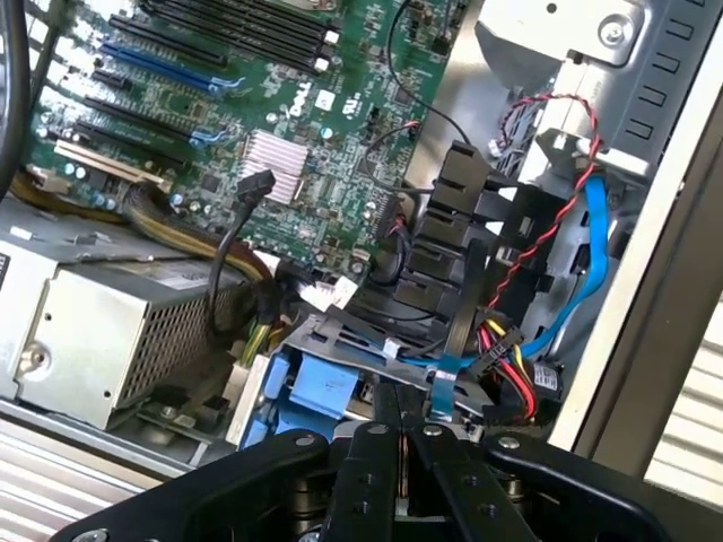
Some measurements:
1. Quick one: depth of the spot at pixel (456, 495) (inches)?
3.2 in
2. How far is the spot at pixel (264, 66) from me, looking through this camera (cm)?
33.4 cm
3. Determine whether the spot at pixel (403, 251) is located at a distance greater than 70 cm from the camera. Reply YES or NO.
NO
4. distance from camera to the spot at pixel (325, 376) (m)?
0.202 m
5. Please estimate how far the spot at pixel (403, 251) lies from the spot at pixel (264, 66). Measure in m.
0.175 m
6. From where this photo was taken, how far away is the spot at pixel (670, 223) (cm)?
18.0 cm
